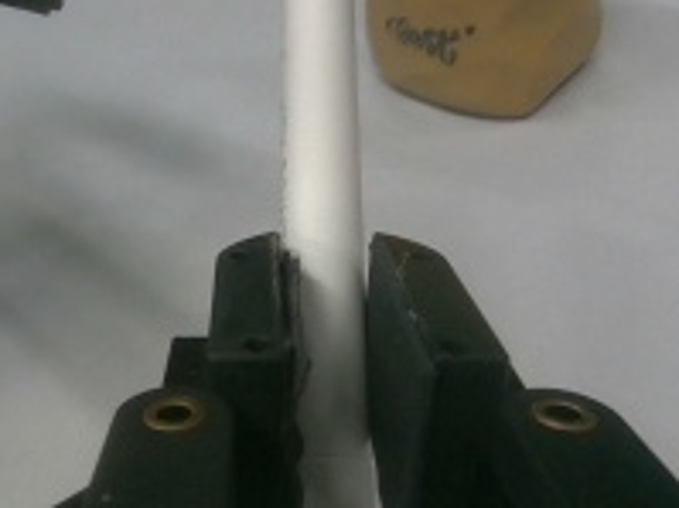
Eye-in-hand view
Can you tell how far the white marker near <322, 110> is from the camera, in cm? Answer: 10.0 cm
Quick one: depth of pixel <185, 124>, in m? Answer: 0.316 m
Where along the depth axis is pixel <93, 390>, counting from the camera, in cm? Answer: 22.3 cm
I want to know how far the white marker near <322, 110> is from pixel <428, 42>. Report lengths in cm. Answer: 18.0 cm
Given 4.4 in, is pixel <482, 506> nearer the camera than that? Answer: yep
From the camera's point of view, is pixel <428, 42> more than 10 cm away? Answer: yep
